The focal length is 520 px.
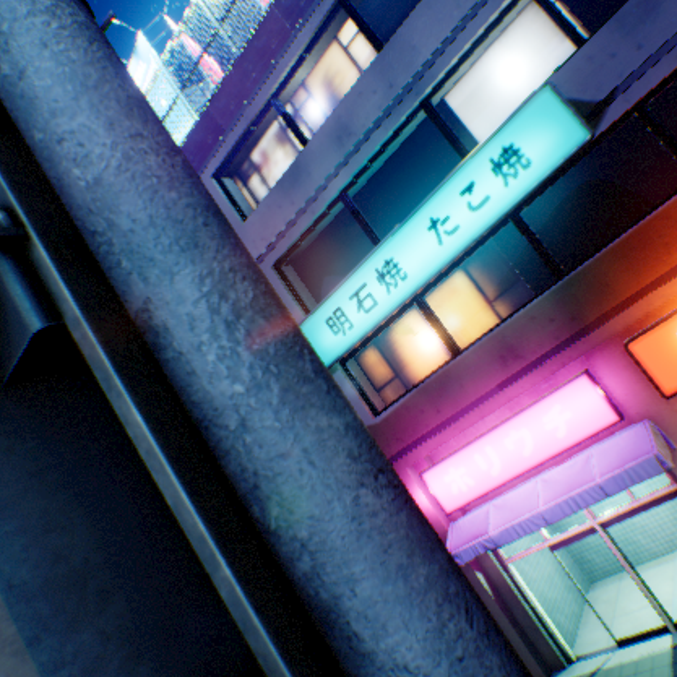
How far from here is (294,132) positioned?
12.3 meters

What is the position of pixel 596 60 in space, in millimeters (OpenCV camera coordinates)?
(4427, -4758, 8303)

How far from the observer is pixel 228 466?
73 centimetres

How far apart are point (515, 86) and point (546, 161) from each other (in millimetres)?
1885

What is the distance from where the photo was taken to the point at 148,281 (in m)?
0.76

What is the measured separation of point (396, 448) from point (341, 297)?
3775 millimetres

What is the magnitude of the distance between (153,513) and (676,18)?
10.2m

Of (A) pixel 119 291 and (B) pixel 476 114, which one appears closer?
(A) pixel 119 291

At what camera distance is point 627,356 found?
9195 millimetres

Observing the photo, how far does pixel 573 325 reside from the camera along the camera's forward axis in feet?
30.8

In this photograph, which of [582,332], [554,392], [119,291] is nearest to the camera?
[119,291]

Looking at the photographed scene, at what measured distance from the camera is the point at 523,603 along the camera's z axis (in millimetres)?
11456

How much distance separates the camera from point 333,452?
695 millimetres

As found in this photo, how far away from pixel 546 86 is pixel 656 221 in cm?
306

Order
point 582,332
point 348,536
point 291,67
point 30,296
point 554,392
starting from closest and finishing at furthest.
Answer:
point 348,536
point 30,296
point 582,332
point 554,392
point 291,67

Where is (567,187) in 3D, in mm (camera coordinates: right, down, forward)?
(4452, -2936, 9555)

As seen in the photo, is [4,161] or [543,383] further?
[543,383]

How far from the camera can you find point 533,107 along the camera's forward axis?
352 inches

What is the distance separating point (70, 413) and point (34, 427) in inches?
2.7

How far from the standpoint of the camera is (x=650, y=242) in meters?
8.38

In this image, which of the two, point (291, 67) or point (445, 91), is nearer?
point (445, 91)

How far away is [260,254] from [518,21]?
7.81 m

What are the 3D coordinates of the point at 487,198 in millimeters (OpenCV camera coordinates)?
(2930, -2730, 9755)
